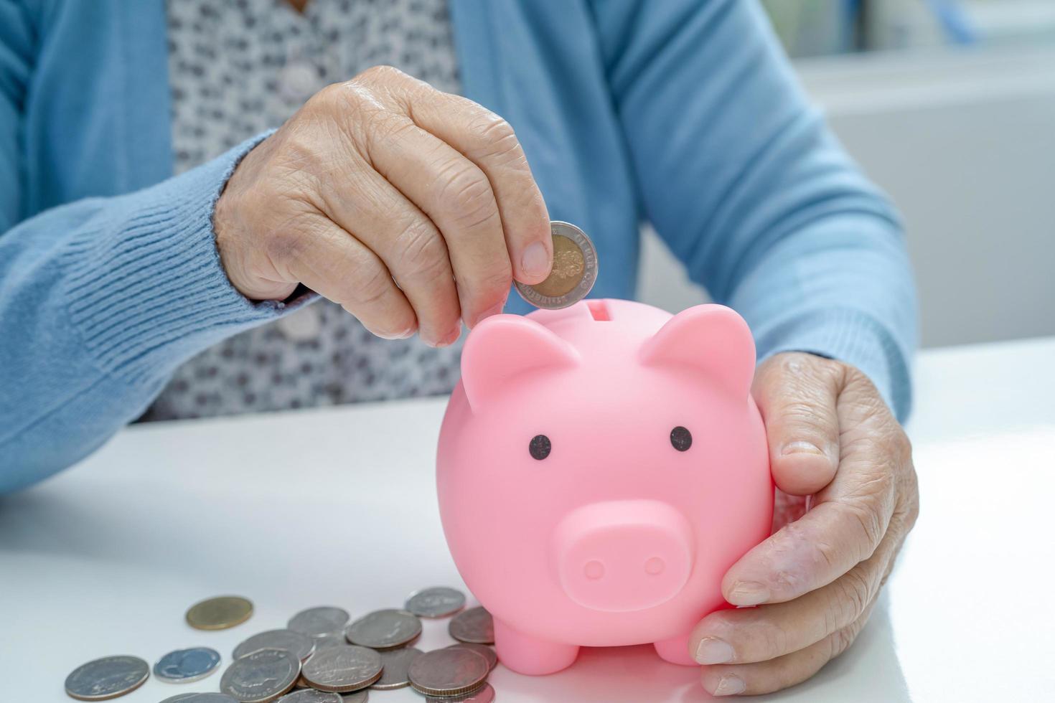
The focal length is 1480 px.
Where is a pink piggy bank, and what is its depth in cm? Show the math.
Pixel: (601, 474)
Edges: (541, 673), (652, 310)
Size in pixels = √((652 − 541)² + (673 − 310)²) = 380 px
Real size ≈ 10.6 cm
Depth = focal length × real size / size in pixels = 1480 × 10.6 / 380 = 41.3 cm
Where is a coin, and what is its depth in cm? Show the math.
Pixel: (565, 270)
Edges: (545, 308), (583, 232)
Size in pixels = √((583 − 545)² + (308 − 232)²) = 85 px
Real size ≈ 2.5 cm
Depth = focal length × real size / size in pixels = 1480 × 2.5 / 85 = 43.5 cm
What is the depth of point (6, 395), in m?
0.528
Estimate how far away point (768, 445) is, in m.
0.434
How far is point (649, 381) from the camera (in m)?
0.415
